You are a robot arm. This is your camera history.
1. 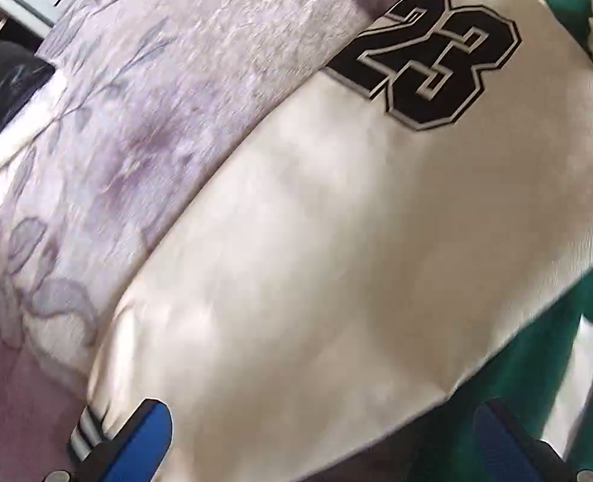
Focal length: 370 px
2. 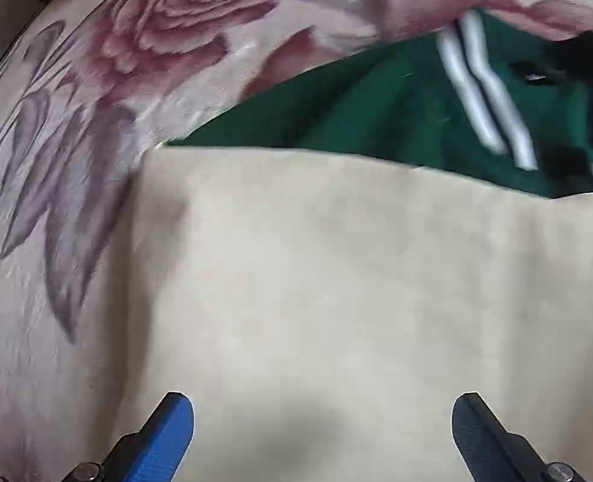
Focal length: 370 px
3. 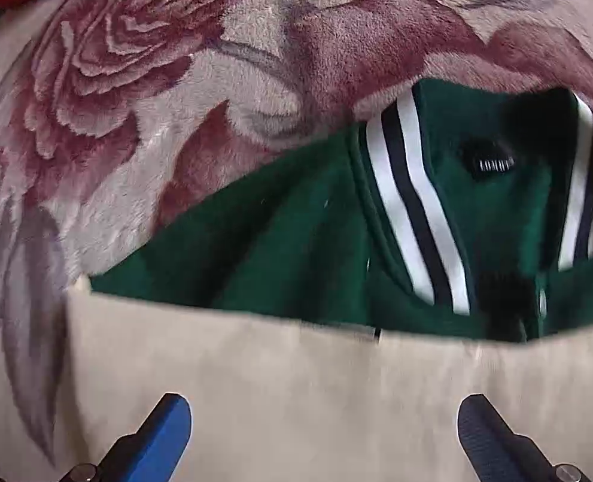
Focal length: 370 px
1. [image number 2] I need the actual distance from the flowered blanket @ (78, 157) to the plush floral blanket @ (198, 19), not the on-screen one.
About 0.222 m
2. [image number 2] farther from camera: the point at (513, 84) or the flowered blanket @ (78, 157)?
The flowered blanket @ (78, 157)
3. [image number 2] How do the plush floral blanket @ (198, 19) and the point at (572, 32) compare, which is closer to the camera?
The point at (572, 32)
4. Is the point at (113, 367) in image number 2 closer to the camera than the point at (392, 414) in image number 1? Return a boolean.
False
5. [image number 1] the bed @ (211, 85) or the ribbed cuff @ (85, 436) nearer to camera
The ribbed cuff
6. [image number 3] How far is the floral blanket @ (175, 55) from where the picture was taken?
About 0.320 m
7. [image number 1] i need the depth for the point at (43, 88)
About 0.344 m
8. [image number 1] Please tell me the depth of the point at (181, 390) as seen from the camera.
About 0.197 m
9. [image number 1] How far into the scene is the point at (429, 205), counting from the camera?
About 0.183 m
